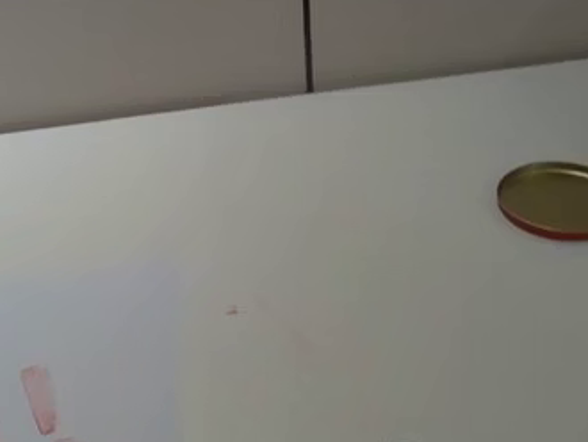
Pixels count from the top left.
<question>Estimate how far from the lens the spot at pixel (45, 2) is. Answer in inches.</question>
<answer>around 17.1 in</answer>
<question>Estimate how far from the lens the spot at pixel (139, 157) is. Answer in inches.</question>
<answer>around 17.2 in</answer>
<question>Estimate how far from the lens the spot at pixel (155, 31) is. Answer in inches.</question>
<answer>around 17.9 in</answer>
<question>Estimate how far from the lens the spot at pixel (88, 382) is. Answer in inches.</question>
<answer>around 11.9 in</answer>
